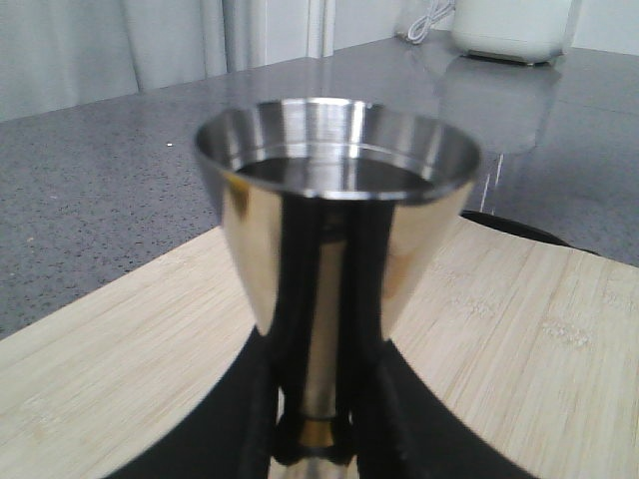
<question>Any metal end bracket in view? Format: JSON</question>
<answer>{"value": false}</answer>
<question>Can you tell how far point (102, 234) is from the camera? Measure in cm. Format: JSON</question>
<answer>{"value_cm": 30.8}</answer>
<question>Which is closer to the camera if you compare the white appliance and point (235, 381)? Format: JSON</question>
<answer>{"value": "point (235, 381)"}</answer>
